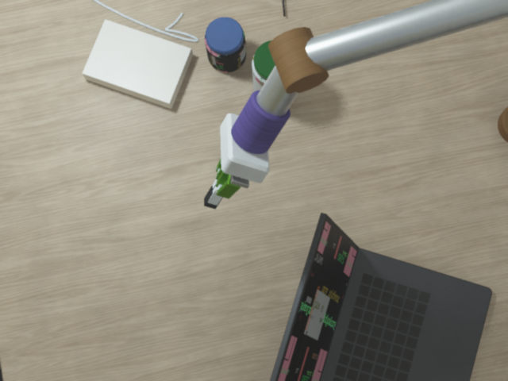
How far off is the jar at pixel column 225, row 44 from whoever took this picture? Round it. 1.4 metres.
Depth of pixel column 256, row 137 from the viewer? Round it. 1.0 metres.
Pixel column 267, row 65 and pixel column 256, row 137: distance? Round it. 0.3 metres.
